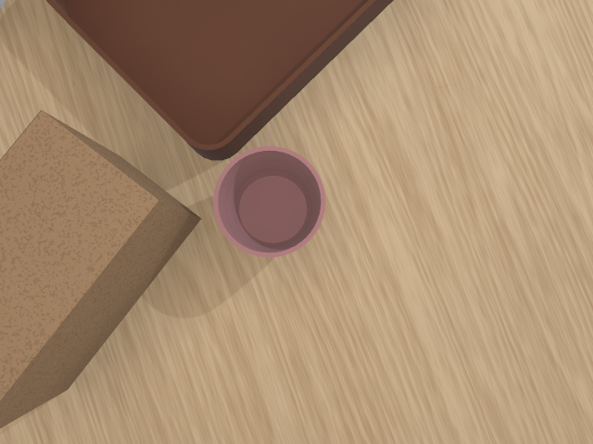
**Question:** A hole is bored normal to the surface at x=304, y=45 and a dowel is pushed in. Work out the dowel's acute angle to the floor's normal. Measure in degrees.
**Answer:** 0°

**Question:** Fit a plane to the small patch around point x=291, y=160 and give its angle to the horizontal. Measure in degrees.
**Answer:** 84°

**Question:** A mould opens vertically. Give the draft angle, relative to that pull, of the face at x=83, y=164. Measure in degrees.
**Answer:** 90°

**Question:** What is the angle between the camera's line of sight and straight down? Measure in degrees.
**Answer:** 4°

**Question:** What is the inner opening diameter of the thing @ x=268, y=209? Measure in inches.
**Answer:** 2.0 in

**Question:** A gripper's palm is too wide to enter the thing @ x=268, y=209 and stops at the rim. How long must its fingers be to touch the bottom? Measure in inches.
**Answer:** 1.5 in

